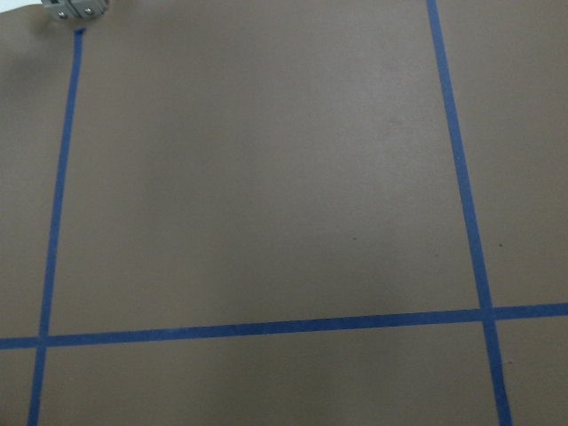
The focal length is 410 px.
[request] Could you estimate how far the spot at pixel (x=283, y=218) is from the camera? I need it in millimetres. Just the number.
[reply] 376
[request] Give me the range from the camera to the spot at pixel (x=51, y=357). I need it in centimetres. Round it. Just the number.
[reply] 37
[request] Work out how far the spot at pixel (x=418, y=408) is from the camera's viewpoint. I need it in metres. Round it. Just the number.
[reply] 0.33
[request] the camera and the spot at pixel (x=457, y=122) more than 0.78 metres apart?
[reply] no
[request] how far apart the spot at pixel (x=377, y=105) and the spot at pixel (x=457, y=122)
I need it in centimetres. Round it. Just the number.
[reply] 7
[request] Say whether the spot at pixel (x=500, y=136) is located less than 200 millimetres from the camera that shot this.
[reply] no
